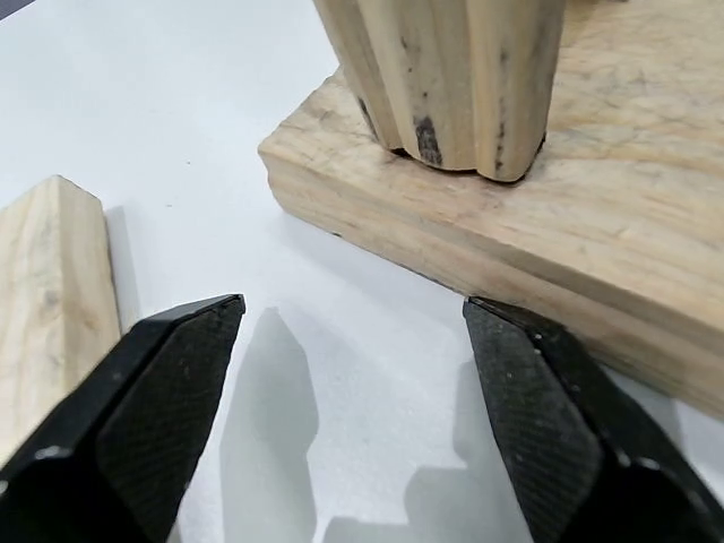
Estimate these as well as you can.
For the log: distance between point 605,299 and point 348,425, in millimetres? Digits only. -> 70
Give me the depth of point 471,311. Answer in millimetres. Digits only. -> 96
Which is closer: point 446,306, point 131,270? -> point 446,306
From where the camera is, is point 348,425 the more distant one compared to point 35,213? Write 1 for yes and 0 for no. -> 0
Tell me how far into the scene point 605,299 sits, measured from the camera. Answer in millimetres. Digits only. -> 72
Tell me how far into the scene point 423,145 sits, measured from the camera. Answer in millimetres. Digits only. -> 83
